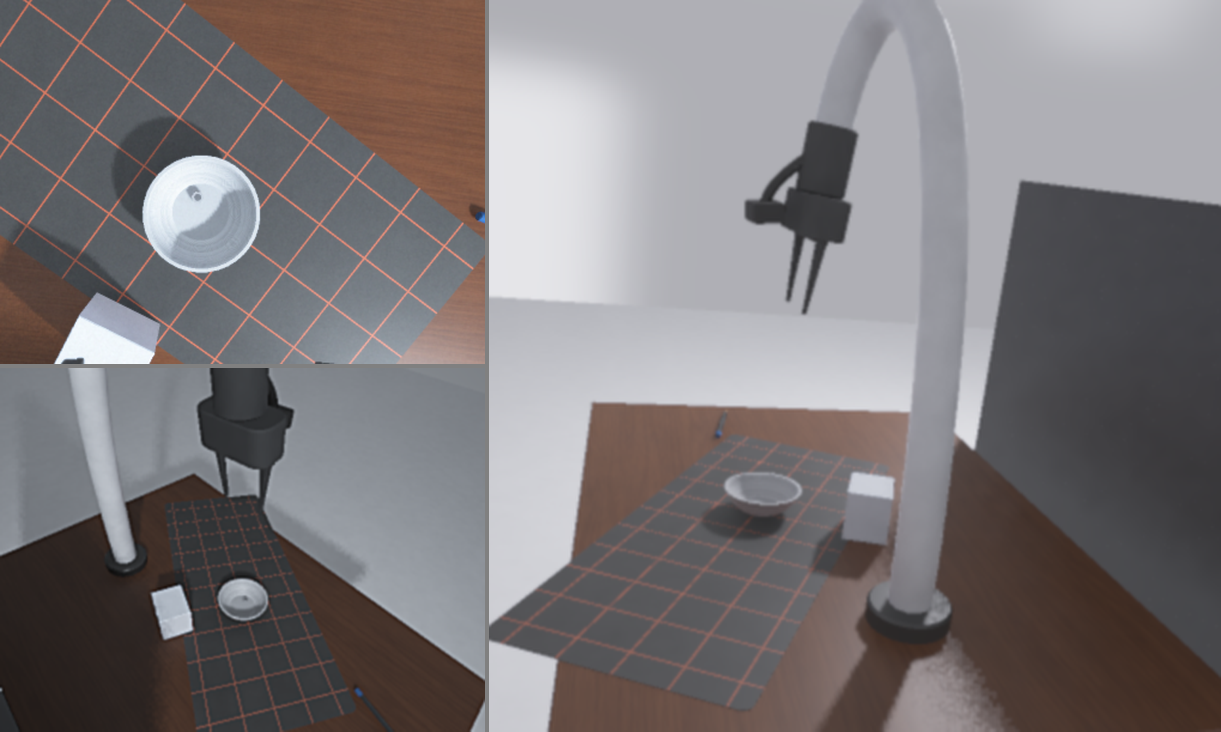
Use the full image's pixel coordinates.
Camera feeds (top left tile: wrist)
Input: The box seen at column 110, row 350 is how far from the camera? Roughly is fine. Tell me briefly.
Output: Depth: 12 inches.
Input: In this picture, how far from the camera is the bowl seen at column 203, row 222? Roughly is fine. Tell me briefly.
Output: About 14 inches from the camera.
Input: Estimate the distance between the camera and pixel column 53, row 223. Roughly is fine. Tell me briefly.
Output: Approximately 14 inches.
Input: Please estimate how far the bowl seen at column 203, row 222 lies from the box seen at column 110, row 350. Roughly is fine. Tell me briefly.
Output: approx 5 inches
